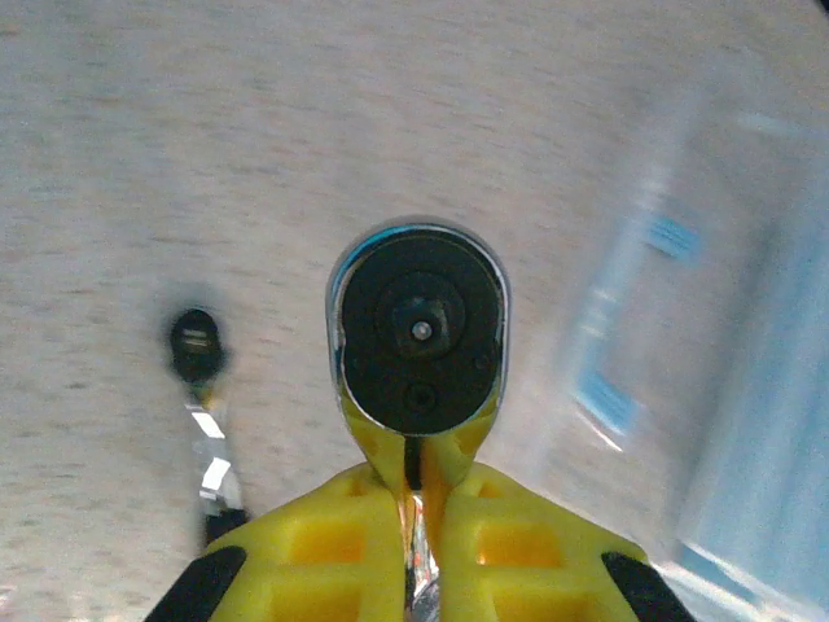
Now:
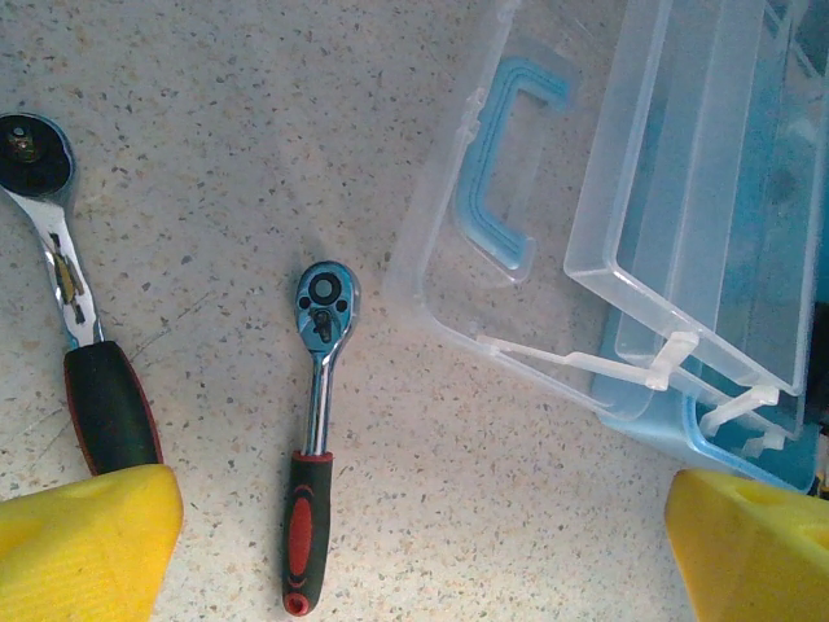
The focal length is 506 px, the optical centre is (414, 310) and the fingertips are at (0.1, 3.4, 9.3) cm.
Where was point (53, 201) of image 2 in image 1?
[208, 380]
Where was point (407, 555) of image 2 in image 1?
out of view
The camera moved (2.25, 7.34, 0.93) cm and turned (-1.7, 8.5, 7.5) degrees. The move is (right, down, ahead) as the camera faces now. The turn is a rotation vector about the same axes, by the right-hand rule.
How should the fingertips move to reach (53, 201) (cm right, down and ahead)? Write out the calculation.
In image 1: (208, 380)
Lens distortion: small
Without the rotation = (208, 380) rotated by (1.7, -8.5, -7.5) degrees = (127, 403)
Shift in y = 403 - 201 = 202 px
Pixels from centre = 403 - 310 = 93 px
Depth = (focal length · move down - pixels from centre · move ahead) / shift = (506 · 7.34 - 93 · 0.93) / 202 = (3714.04 - 86.49) / 202 = 3627.55 / 202 = 18.0 cm
Right of the camera = (x - centre x) · depth / focal length = (53 - 414) · 18.0 / 506 = -12.8 cm
Down from the camera = (y - centre y) · depth / focal length = (201 - 310) · 18.0 / 506 = -3.9 cm
Offset = (right, down, depth) - fingertips = (-12.8, -3.9, 18.0) - (0.1, 3.4, 9.3) = (-12.9, -7.3, 8.7) cm
If I closed now, would that point be between the fingertips? no
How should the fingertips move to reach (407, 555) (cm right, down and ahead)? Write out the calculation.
In image 1: out of view, so can't triangulate
Depth by eye ≈ 25.0 cm
Right of the camera = (x - centre x) · depth / focal length = (407 - 414) · 25.0 / 506 = -0.3 cm
Down from the camera = (y - centre y) · depth / focal length = (555 - 310) · 25.0 / 506 = 12.1 cm
Offset = (right, down, depth) - fingertips = (-0.3, 12.1, 25.0) - (0.1, 3.4, 9.3) = (-0.4, 8.7, 15.7) cm
If I closed now, would that point be between the fingertips? no
